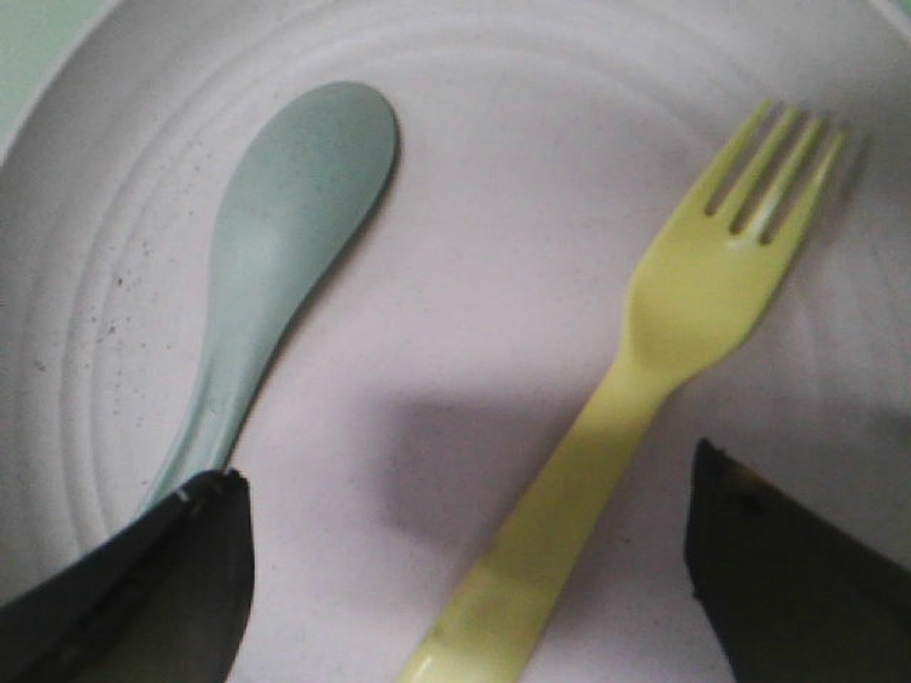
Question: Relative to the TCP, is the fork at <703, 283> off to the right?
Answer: yes

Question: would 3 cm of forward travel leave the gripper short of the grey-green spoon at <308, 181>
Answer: yes

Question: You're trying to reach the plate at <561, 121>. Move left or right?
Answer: right

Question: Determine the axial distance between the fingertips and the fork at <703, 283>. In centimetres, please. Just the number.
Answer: 4.3

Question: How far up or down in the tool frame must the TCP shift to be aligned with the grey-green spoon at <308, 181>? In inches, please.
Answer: up by 1.8

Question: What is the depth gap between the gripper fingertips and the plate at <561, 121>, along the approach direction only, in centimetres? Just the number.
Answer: 7.1

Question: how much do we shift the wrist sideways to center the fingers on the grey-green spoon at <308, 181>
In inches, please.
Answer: left by 1.4

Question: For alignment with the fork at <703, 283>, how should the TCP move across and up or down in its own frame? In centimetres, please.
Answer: right by 4.9, up by 2.7

